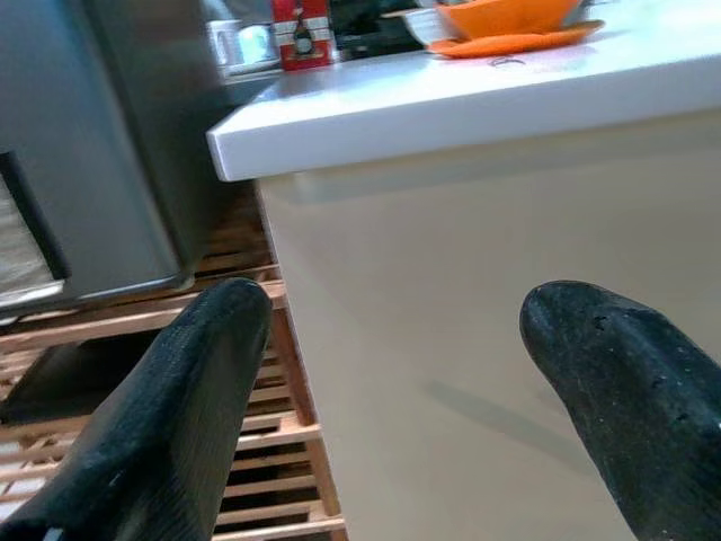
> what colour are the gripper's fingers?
the gripper's fingers are black.
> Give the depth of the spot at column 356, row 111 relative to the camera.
32.2 cm
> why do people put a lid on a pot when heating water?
a lid traps heat and steam, so the water boils faster.
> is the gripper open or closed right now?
it's open
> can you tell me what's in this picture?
two gripper fingers reach toward the side of a counter with some dishes on top, next to a slatted wooden rack holding a big grey appliance-like box.
